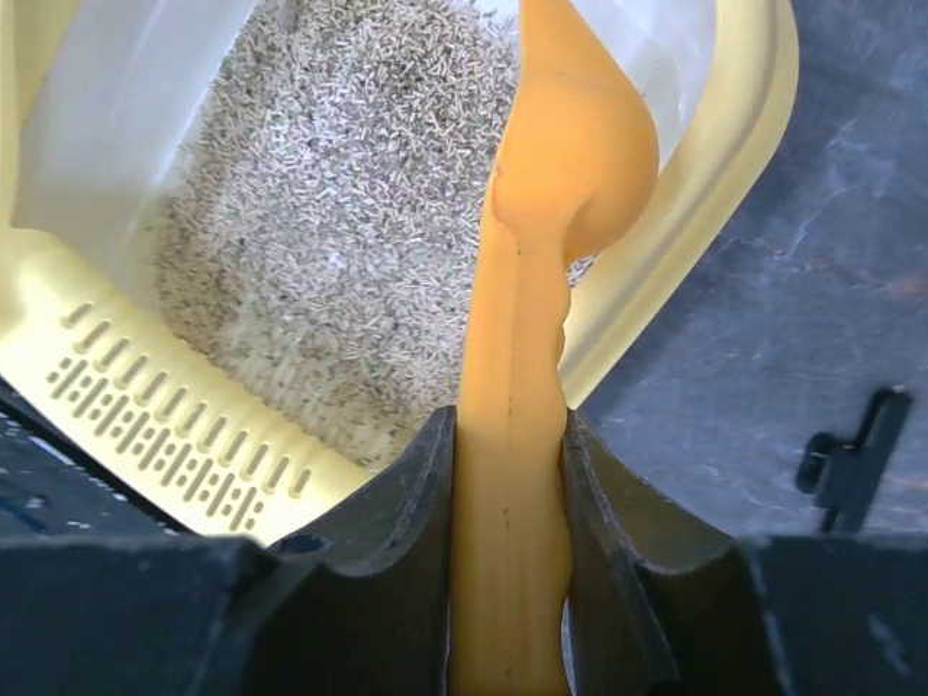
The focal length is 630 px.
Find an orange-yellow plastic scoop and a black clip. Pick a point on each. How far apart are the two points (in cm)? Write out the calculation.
Orange-yellow plastic scoop: pixel (573, 174), depth: about 16.1 cm
Black clip: pixel (843, 464), depth: about 34.6 cm
Gap across the image: about 19.9 cm
Depth gap = 34.6 - 16.1 = 18.5 cm
Straight-line distance = sqrt(gap across the image^2 + depth gap^2) = sqrt(19.9^2 + 18.5^2) = 27.2 cm
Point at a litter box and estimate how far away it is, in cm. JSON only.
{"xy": [92, 71], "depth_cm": 29.2}
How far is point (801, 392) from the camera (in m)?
0.345
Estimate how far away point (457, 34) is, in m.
0.320
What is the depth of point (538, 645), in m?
0.101
